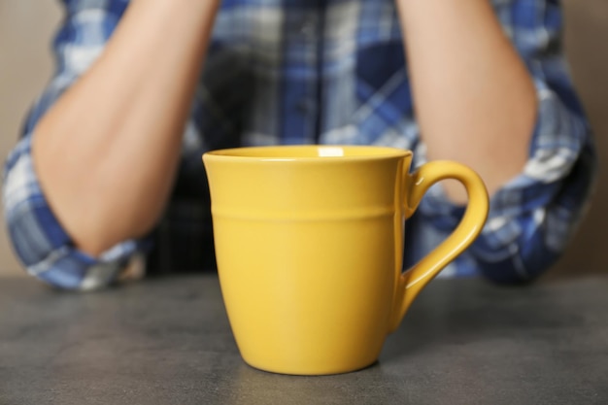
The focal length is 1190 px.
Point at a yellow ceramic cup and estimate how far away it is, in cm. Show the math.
Location: (323, 249)
Edge pixels: (226, 309), (461, 165)
Apparent size = √((461 - 226)² + (309 - 165)²) = 276 px
Physical size ≈ 11.8 cm
Distance from the camera = focal length · physical size / apparent size = 1190 · 11.8 / 276 = 50.9 cm
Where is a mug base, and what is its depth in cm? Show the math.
Location: (309, 370)
Edge pixels: (245, 363), (375, 364)
Apparent size = √((375 - 245)² + (364 - 363)²) = 130 px
Physical size ≈ 5.7 cm
Distance from the camera = focal length · physical size / apparent size = 1190 · 5.7 / 130 = 52.2 cm
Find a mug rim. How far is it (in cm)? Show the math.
Location: (296, 149)
Edge pixels: (203, 154), (411, 152)
Apparent size = √((411 - 203)² + (154 - 152)²) = 208 px
Physical size ≈ 9.8 cm
Distance from the camera = focal length · physical size / apparent size = 1190 · 9.8 / 208 = 56.1 cm
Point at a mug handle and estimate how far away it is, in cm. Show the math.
Location: (452, 242)
Edge pixels: (391, 331), (463, 166)
Apparent size = √((463 - 391)² + (331 - 166)²) = 180 px
Physical size ≈ 8.1 cm
Distance from the camera = focal length · physical size / apparent size = 1190 · 8.1 / 180 = 53.5 cm
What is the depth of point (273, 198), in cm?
50.1
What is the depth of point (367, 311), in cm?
52.0
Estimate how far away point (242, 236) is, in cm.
51.3
